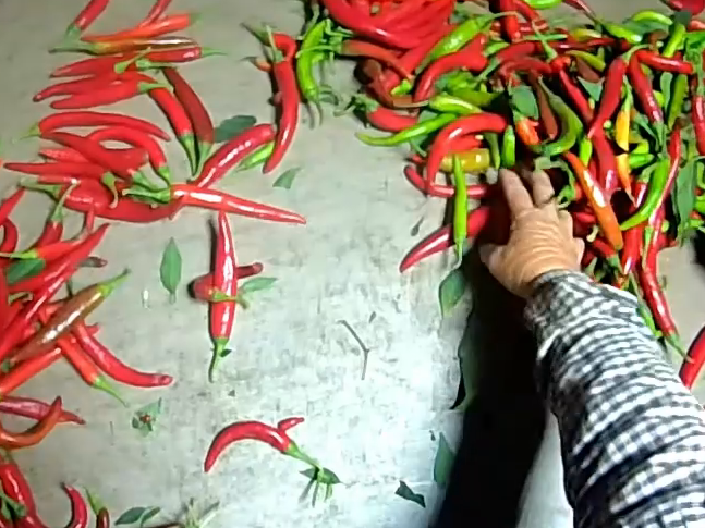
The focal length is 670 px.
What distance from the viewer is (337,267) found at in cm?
63.5

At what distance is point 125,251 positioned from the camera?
1.991ft

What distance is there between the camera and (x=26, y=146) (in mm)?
631

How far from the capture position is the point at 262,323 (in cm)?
60.9

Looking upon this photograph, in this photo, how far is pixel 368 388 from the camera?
601mm

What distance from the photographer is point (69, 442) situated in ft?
1.81

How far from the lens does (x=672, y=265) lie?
2.256ft

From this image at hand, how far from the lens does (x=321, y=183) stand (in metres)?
0.66

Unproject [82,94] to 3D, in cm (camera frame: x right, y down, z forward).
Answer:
(-28.0, -18.5, 65.5)

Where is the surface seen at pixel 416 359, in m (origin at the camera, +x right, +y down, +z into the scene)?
(0.060, 0.088, 0.617)

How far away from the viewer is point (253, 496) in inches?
21.97

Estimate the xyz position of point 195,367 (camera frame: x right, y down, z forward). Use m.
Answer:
(-0.141, 0.093, 0.587)

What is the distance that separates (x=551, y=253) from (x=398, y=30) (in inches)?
12.07
